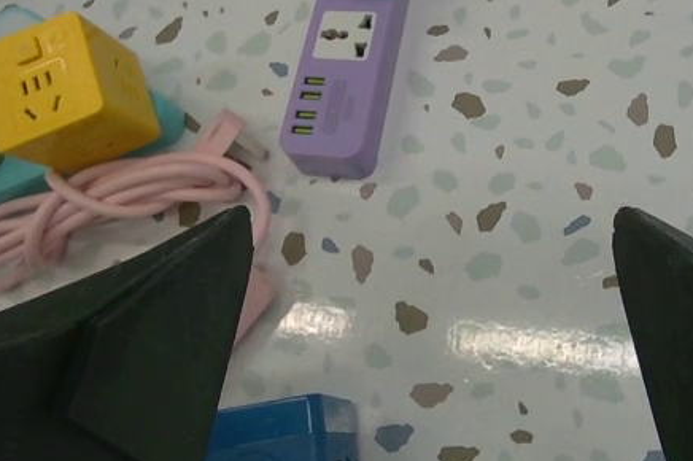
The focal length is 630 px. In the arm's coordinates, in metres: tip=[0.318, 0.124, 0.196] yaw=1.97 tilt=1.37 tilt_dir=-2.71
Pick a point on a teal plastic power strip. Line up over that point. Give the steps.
Teal plastic power strip: at (13, 178)
Where the gripper would land: (493, 357)
Error right in the picture ≈ -0.273 m
Error up in the picture ≈ 0.100 m
Picture right, in the arm's axes = (cos(yaw), sin(yaw)) = (cos(1.97), sin(1.97)) = (-0.389, 0.921)
Picture up, in the arm's axes = (-sin(yaw), cos(yaw)) = (-0.921, -0.389)
Move = error right × picture right + error up × picture up = -0.273 × (-0.389, 0.921) + 0.100 × (-0.921, -0.389) = (0.014, -0.290) m
New position = tip + move = (0.318, 0.124) + (0.014, -0.290) = (0.332, -0.166) m
Length of the move = √(0.014² + (-0.290)²) = 0.290 m
Lined up before moving (within 0.02 m)? 0.290 ≥ 0.02, so no
